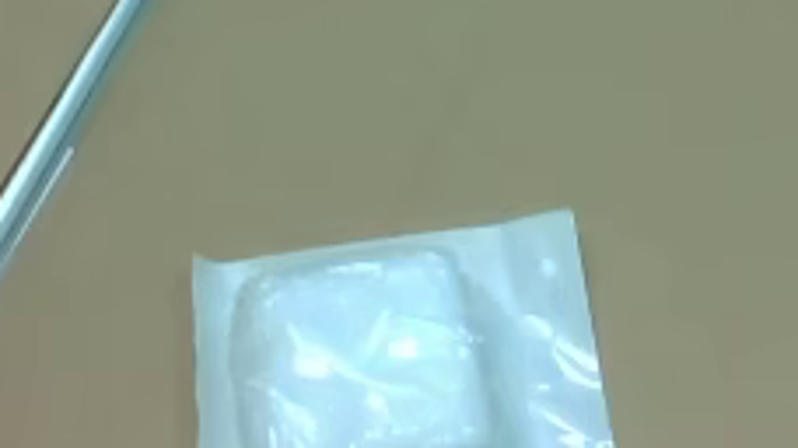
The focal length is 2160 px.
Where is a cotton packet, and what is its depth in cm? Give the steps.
Location: (404, 407)
Endpoints: (202, 425), (598, 376)
Size in pixels = √((598 − 202)² + (425 − 376)²) = 399 px
Physical size ≈ 8.3 cm
Distance from the camera = focal length × physical size / size in pixels = 2160 × 8.3 / 399 = 44.9 cm
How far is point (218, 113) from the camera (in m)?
0.496
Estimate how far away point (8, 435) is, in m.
0.450
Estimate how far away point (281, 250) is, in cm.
47.6
